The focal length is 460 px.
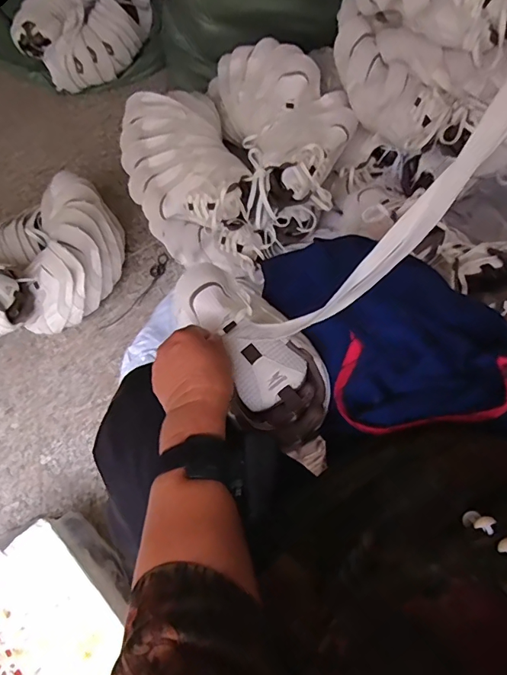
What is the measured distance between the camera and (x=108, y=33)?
128.4 cm

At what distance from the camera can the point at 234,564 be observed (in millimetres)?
300

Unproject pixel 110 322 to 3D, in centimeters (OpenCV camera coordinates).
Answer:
(-31.9, -3.2, 102.6)

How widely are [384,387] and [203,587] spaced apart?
24.8 centimetres

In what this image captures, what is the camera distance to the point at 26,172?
1.235 m

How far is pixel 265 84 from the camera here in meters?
0.905

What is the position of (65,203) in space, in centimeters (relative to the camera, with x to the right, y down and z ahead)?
(-39.1, -27.7, 96.7)

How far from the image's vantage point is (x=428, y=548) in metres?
0.244

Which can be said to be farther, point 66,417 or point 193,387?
point 66,417

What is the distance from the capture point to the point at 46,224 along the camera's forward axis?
39.48 inches

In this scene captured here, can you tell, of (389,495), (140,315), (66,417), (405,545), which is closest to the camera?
(405,545)

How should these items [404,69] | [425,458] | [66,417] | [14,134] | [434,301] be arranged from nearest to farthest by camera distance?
[425,458] < [434,301] < [404,69] < [66,417] < [14,134]

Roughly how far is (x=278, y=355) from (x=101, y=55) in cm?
121.4

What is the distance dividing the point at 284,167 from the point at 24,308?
0.563 meters

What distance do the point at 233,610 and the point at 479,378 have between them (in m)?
0.286

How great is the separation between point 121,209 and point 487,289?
0.855m

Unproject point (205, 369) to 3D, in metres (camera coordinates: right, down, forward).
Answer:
(-0.043, 0.029, 0.407)

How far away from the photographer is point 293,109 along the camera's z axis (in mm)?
886

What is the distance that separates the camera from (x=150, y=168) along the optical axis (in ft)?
2.839

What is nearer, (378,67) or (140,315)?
(378,67)

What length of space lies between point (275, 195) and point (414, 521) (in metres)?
0.752

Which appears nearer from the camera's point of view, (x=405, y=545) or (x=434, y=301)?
(x=405, y=545)

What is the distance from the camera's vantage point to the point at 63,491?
86.2cm
